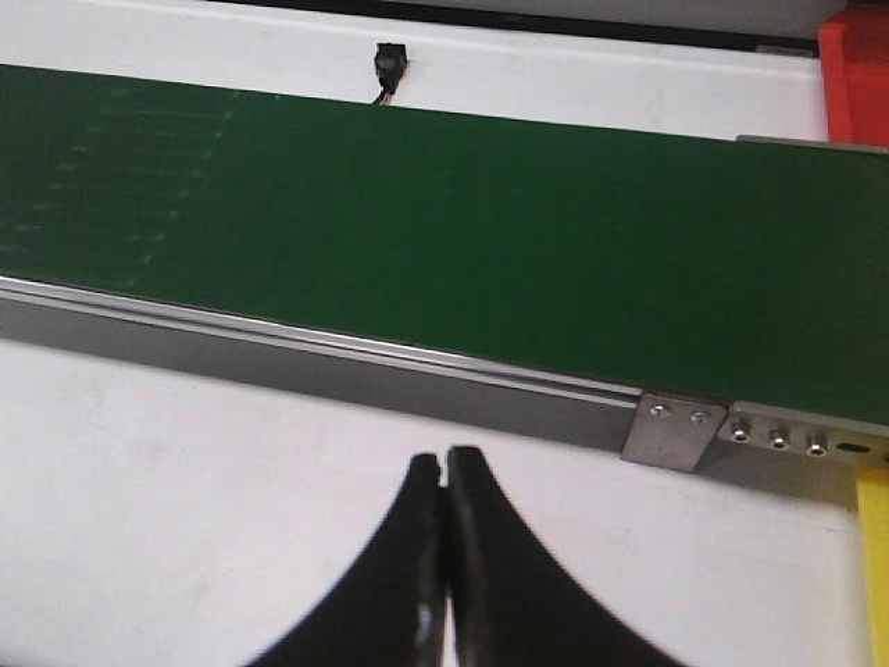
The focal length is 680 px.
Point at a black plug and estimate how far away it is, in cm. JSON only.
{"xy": [391, 61], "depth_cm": 48.3}
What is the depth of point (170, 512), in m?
0.334
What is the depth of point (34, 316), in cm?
37.6
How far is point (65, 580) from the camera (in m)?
0.319
